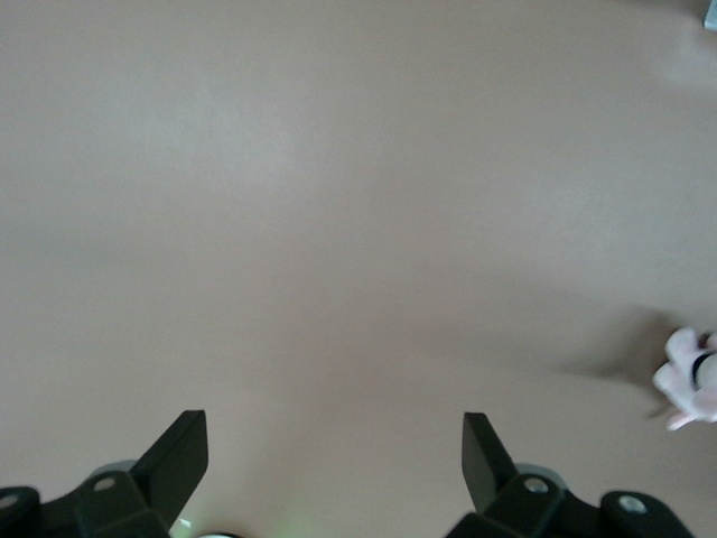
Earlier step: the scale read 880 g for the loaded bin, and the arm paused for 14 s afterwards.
Input: Depth reading at the pale plush at x=689, y=381?
Output: 58.3cm
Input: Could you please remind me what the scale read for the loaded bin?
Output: The scale read 880 g for the loaded bin.
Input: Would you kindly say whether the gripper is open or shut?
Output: The gripper is open, with its two fingers spread well apart.
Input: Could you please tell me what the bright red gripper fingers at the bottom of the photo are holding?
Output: The gripper fingers are actually black, and nothing is held between them.
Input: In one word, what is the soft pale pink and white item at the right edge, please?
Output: Plush
